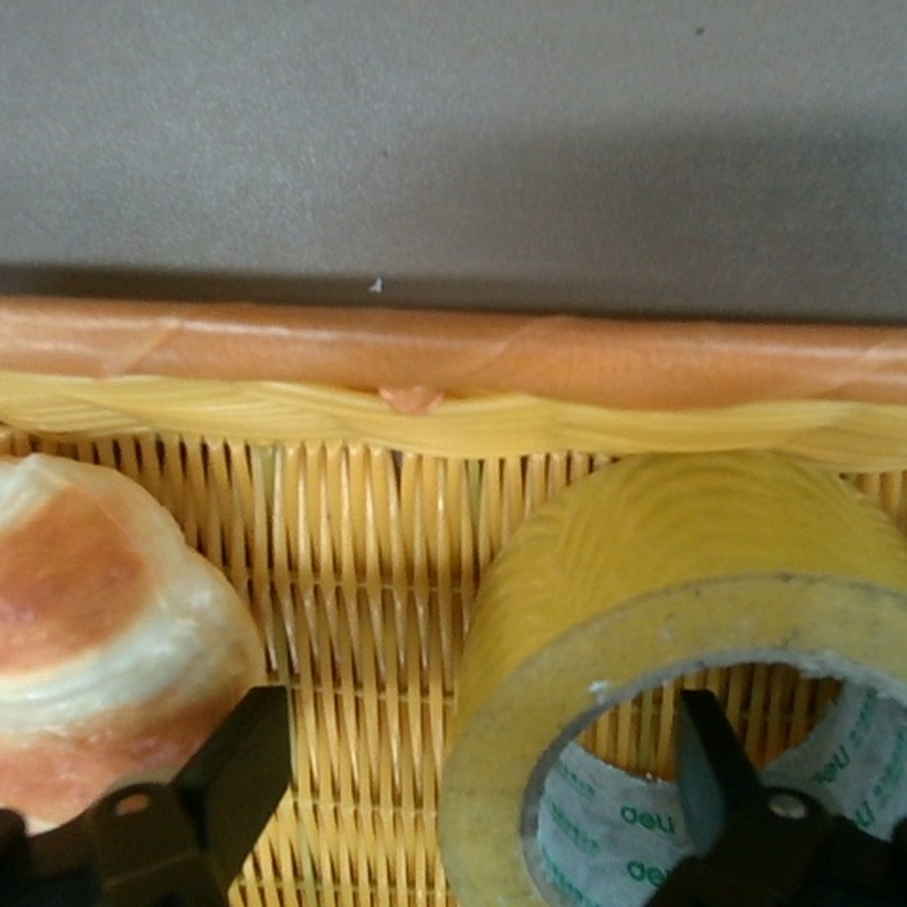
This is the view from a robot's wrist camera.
Q1. Starting at the croissant at column 102, row 647 and applying the offset to the tape at column 666, row 567 twice, on which side of the tape at column 666, row 567 do you land, right or left?
A1. Right

Q2. To move the tape at column 666, row 567 toward the frame edge it is already nearest, should the wrist yaw right or left?
A2. Left

